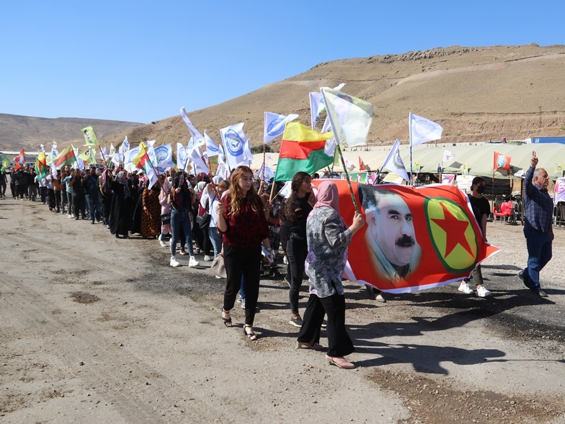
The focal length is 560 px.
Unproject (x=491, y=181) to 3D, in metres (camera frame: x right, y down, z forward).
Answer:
(10.19, -1.48, 26.93)

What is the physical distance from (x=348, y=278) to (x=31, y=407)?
417 centimetres

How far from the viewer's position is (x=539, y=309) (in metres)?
7.50

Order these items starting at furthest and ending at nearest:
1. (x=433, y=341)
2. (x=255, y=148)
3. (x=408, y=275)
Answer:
(x=255, y=148), (x=408, y=275), (x=433, y=341)

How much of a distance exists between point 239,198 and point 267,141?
4.51 metres

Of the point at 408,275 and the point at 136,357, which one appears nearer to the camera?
the point at 136,357

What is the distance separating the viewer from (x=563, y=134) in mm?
52208

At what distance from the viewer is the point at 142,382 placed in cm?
496

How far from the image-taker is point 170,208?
10.7 m

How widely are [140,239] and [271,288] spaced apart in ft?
20.7

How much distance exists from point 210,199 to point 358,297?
3.15m

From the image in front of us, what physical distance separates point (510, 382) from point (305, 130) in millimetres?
4886

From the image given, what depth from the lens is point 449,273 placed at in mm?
7912

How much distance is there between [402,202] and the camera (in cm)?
799

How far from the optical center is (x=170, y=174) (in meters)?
13.7

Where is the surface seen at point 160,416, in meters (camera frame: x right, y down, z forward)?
(-0.94, 1.58, 4.32)

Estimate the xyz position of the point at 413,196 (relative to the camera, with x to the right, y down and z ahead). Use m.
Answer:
(1.94, -0.23, 8.20)

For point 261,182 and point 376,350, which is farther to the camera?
point 261,182

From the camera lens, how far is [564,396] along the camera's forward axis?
15.4ft

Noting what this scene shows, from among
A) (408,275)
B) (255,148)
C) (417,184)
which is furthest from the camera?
(255,148)

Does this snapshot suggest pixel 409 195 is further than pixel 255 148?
No

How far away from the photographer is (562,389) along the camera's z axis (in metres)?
4.85

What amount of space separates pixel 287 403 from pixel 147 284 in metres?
4.95
